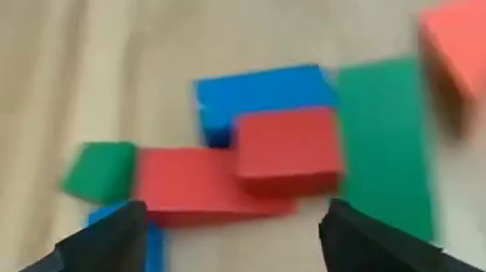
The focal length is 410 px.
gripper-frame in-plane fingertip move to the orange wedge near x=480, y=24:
right 8.3 cm, then up 4.6 cm
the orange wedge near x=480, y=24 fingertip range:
10.6 cm
